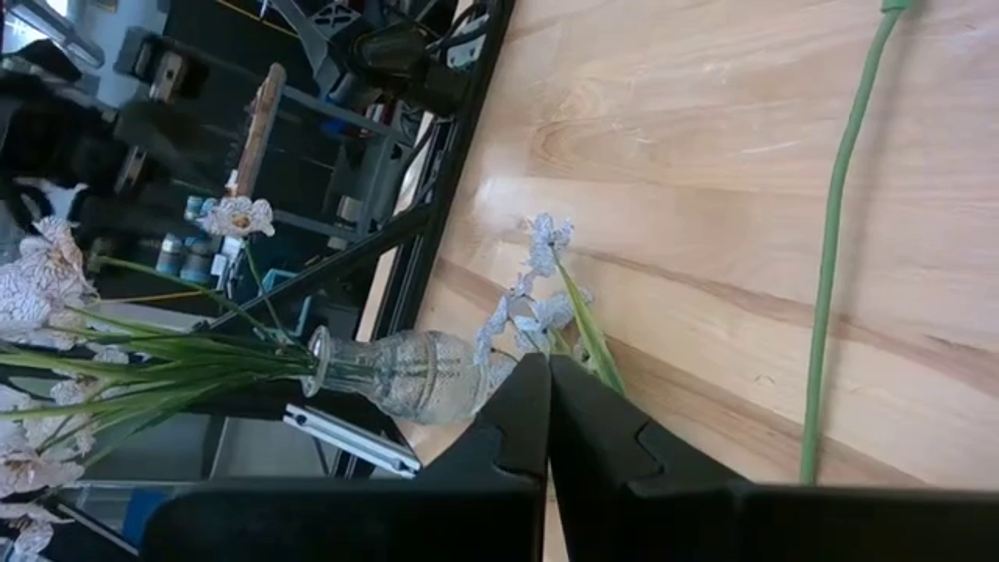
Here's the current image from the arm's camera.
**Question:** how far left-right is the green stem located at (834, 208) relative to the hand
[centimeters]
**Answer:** right 12.8 centimeters

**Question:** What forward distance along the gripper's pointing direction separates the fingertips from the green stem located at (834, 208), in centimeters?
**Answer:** about 11.0 centimeters

